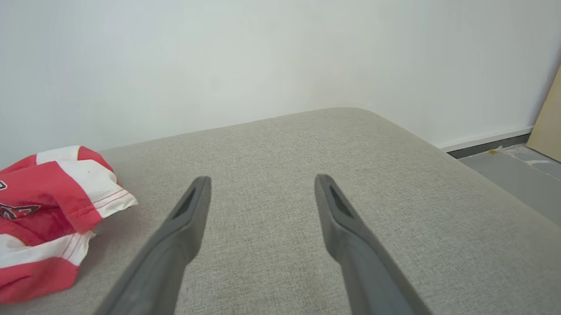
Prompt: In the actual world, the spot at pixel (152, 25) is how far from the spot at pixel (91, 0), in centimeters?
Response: Close to 11.3 cm.

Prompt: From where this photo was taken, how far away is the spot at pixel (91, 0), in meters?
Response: I'd estimate 0.488 m.

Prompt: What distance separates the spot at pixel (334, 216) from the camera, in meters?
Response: Somewhere near 0.088 m.

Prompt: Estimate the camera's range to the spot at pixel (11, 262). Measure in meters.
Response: Close to 0.167 m.

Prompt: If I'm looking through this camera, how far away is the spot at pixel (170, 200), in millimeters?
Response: That's 273 mm.

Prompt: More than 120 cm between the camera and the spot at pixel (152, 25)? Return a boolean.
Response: False

